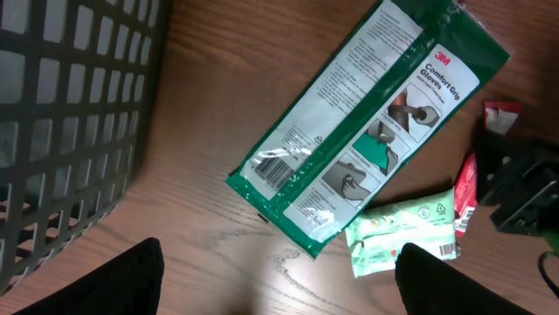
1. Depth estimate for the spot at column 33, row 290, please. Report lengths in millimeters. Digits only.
401
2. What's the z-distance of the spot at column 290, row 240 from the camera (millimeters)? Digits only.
351
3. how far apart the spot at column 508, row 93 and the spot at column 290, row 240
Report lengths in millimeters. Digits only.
292
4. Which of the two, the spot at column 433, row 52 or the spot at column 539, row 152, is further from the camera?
spot at column 433, row 52
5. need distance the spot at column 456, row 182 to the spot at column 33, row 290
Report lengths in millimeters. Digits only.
580
